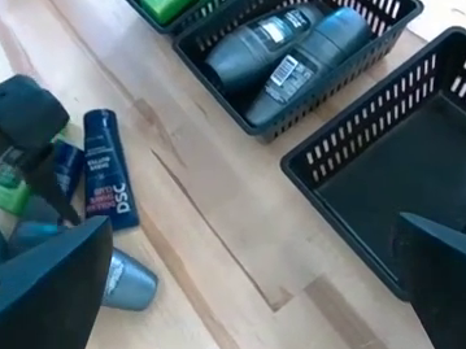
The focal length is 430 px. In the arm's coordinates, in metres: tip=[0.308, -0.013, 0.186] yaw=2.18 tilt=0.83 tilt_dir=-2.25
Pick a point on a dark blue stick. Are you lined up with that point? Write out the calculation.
Dark blue stick: pixel (105, 182)
Where the gripper would land if it went straight down: (322, 313)
Offset right in the picture ≈ -0.160 m
Offset up in the picture ≈ 0.102 m
Picture right, in the arm's axes = (cos(yaw), sin(yaw)) = (cos(2.18), sin(2.18)) = (-0.572, 0.820)
Picture up, in the arm's axes = (-sin(yaw), cos(yaw)) = (-0.820, -0.572)
Move = offset right · picture right + offset up · picture up = -0.160 · (-0.572, 0.820) + 0.102 · (-0.820, -0.572) = (0.008, -0.190) m
Target = tip + move = (0.308, -0.013) + (0.008, -0.190) = (0.316, -0.203) m
Length of the move = √(0.008² + (-0.190)²) = 0.190 m
Lined up (within 0.02 m)? 0.190 ≥ 0.02, so no
